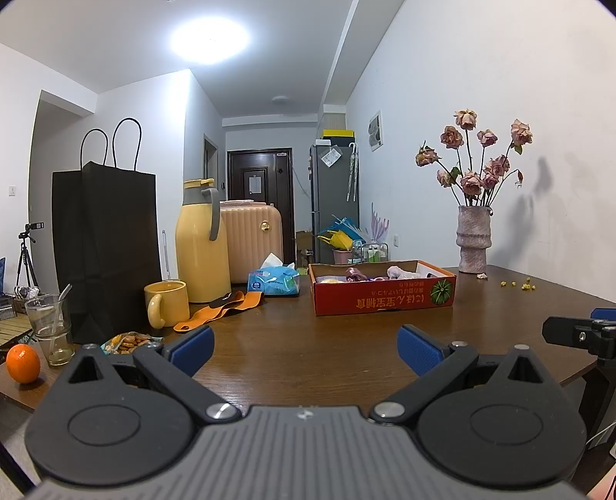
Please compare pixel x=111, y=228 and pixel x=281, y=33 and say which is nearer to the camera.
A. pixel x=111, y=228
B. pixel x=281, y=33
=> A. pixel x=111, y=228
What is the distance between the camera and pixel x=405, y=129?
A. 0.94 m
B. 1.84 m
=> B. 1.84 m
Is pixel x=252, y=64 less than 1.3 m from the camera?
A. No
B. Yes
=> A. No
Straight-line distance, pixel x=252, y=64 to pixel x=111, y=228?
A. 3.12 m
B. 5.02 m
=> A. 3.12 m
Please compare pixel x=405, y=26 and pixel x=297, y=161 and say which is nearer to the camera.
A. pixel x=405, y=26
B. pixel x=297, y=161
=> A. pixel x=405, y=26
